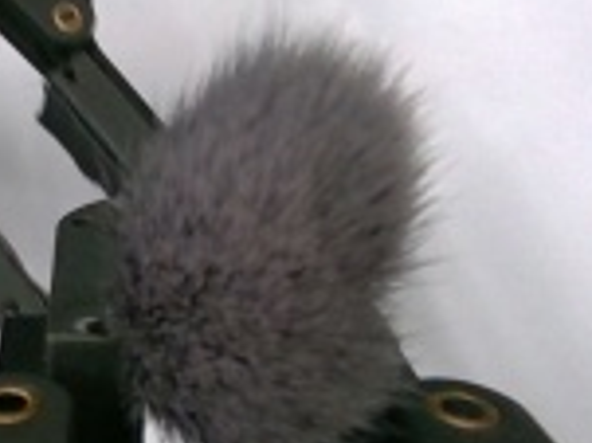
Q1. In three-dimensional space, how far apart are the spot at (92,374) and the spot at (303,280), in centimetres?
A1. 2.3 cm.

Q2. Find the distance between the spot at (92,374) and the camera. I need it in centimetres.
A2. 7.7 cm.

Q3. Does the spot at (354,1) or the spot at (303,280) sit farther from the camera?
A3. The spot at (354,1).

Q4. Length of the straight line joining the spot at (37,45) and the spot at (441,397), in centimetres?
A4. 11.3 cm.

